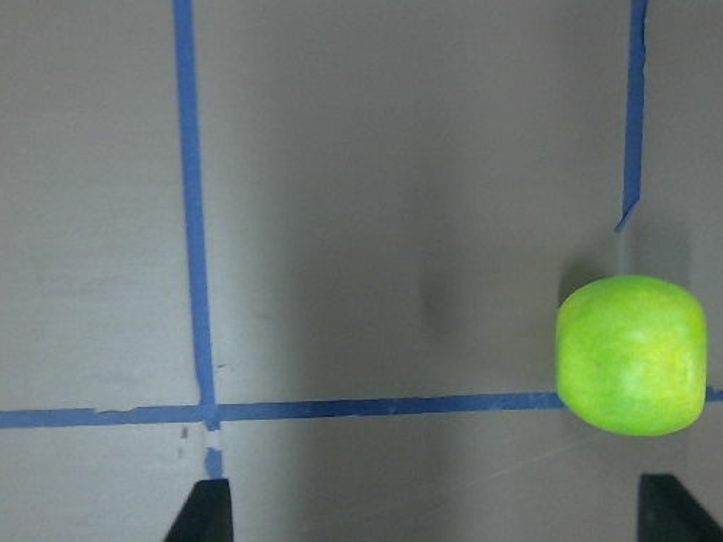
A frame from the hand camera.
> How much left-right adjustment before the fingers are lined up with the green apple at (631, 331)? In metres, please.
right by 0.107
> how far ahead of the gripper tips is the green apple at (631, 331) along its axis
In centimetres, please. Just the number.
16.2
